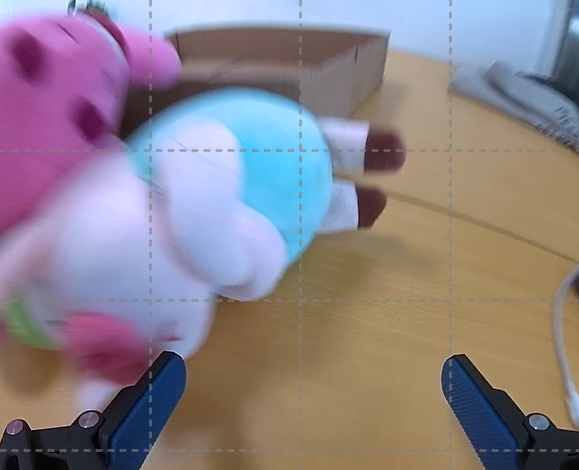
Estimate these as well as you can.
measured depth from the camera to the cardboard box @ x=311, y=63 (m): 0.484
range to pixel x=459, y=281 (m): 0.176
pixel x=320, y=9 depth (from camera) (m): 0.776
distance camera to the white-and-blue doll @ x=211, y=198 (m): 0.098
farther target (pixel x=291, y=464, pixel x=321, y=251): pixel x=321, y=251
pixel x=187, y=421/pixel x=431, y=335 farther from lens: pixel x=431, y=335
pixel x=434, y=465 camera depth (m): 0.100
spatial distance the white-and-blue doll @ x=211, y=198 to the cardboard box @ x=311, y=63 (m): 0.488
